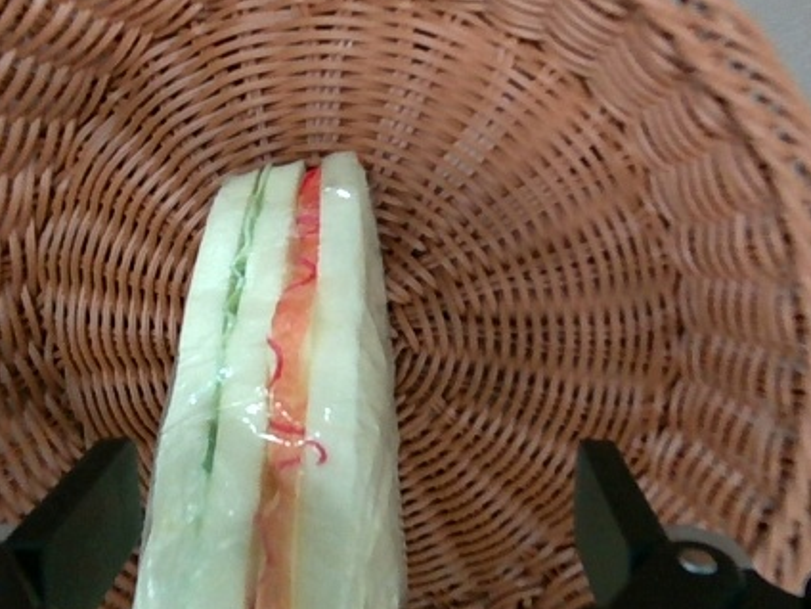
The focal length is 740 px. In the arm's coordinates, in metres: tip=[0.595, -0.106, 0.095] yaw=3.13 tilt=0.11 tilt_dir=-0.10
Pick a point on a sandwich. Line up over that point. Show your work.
Sandwich: at (276, 433)
Spot straight below the gripper: (379, 406)
Error right in the image ≈ -0.022 m
Error up in the image ≈ -0.002 m
Image right, in the arm's axes = (cos(yaw), sin(yaw)) = (cos(3.13), sin(3.13)) = (-1.000, 0.012)
Image up, in the arm's axes = (-sin(yaw), cos(yaw)) = (-0.012, -1.000)
Move = error right * image right + error up * image up = -0.022 * (-1.000, 0.012) + (-0.002) * (-0.012, -1.000) = (0.022, 0.002) m
New position = tip + move = (0.595, -0.106) + (0.022, 0.002) = (0.617, -0.104) m
Distance to move = sqrt(0.022^2 + 0.002^2) = 0.022 m
Already lined up (within 0.02 m)? 0.022 >= 0.02, so no
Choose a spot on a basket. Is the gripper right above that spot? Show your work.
Basket: at (605, 223)
Spot straight below the gripper: (379, 406)
Error right in the image ≈ 0.064 m
Error up in the image ≈ 0.037 m
Image right, in the arm's axes = (cos(yaw), sin(yaw)) = (cos(3.13), sin(3.13)) = (-1.000, 0.012)
Image up, in the arm's axes = (-sin(yaw), cos(yaw)) = (-0.012, -1.000)
Move = error right * image right + error up * image up = 0.064 * (-1.000, 0.012) + 0.037 * (-0.012, -1.000) = (-0.064, -0.036) m
New position = tip + move = (0.595, -0.106) + (-0.064, -0.036) = (0.531, -0.142) m
Distance to move = sqrt((-0.064)^2 + (-0.036)^2) = 0.073 m
Lined up (within 0.02 m)? 0.073 >= 0.02, so no
